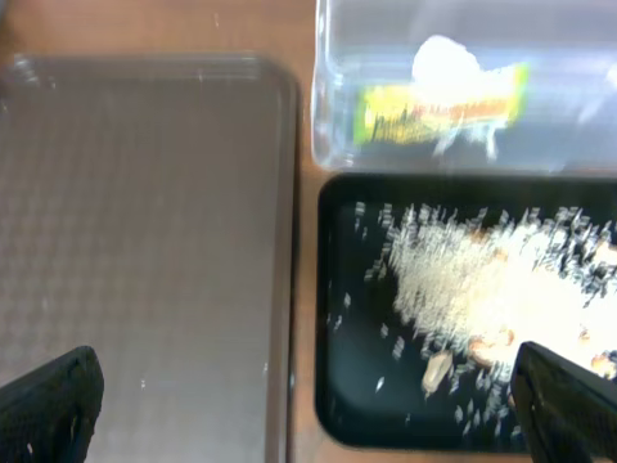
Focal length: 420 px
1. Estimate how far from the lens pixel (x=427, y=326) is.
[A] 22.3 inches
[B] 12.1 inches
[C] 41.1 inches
[B]
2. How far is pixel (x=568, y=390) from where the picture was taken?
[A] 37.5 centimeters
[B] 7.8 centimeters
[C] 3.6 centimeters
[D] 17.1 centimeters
[B]
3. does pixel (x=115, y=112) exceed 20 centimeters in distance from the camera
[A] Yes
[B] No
[A]
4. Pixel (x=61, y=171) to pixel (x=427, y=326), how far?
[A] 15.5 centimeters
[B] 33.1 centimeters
[B]
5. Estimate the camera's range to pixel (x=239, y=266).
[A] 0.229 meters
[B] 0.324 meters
[B]
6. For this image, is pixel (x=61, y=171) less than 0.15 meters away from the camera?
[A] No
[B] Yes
[A]
